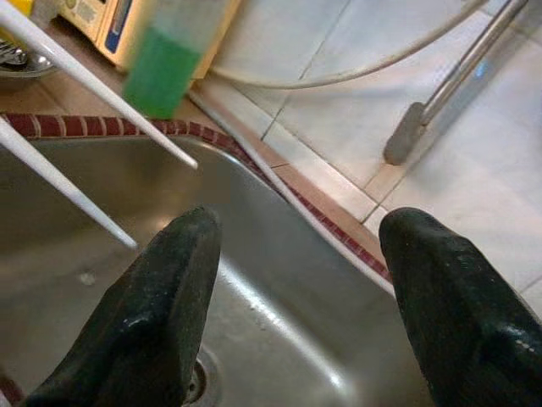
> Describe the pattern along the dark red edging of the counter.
a row of small red blocks with pale lines between them
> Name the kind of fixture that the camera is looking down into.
a sink
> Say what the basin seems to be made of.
The basin seems to be made of stainless steel.
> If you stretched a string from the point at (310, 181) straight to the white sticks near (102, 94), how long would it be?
Approximately 37.9 cm.
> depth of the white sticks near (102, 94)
Approximately 11.7 cm.
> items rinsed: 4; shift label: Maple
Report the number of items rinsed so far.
4 items
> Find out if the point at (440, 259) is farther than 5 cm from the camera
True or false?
true
